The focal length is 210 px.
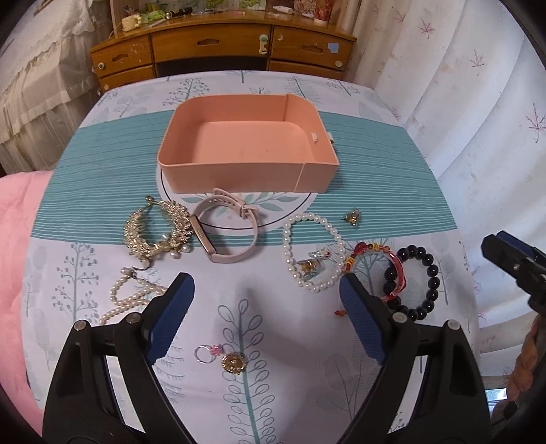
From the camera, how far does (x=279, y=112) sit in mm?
272

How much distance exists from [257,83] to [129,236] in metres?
0.348

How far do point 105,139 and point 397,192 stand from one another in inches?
17.77

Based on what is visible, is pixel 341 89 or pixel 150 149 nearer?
pixel 150 149

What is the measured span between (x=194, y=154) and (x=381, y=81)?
64.2cm

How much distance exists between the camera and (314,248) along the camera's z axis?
0.656 ft

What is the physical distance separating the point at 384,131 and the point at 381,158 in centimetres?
8.9

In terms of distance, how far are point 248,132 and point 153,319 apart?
0.829ft

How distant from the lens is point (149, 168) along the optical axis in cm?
22.7

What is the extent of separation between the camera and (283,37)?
603 mm

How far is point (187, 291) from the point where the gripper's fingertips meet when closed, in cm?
5.2

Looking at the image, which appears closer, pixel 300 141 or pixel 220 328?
pixel 220 328

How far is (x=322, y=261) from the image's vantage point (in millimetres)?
194

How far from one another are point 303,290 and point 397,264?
0.100 meters

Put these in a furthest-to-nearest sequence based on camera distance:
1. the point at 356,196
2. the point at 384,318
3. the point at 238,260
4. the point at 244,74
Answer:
the point at 244,74, the point at 356,196, the point at 238,260, the point at 384,318

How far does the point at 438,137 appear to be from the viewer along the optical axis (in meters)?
0.366

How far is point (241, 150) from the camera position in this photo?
25.0cm

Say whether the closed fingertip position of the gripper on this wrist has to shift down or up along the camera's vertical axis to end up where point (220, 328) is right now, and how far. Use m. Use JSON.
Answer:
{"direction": "down", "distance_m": 0.061}

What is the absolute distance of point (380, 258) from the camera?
0.201m

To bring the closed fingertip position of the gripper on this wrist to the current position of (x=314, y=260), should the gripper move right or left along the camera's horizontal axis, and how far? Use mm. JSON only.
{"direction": "right", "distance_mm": 45}

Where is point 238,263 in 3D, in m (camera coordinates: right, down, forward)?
(-0.026, 0.044, 0.185)

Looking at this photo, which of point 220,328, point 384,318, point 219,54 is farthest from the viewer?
point 219,54

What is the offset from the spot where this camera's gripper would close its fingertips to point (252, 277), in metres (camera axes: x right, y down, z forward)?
(-0.014, 0.021, 0.050)

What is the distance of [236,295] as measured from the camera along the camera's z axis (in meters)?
0.171

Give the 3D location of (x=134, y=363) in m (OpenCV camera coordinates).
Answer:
(-0.043, 0.048, 0.044)

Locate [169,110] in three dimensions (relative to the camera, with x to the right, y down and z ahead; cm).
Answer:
(-16.2, -17.1, 28.8)
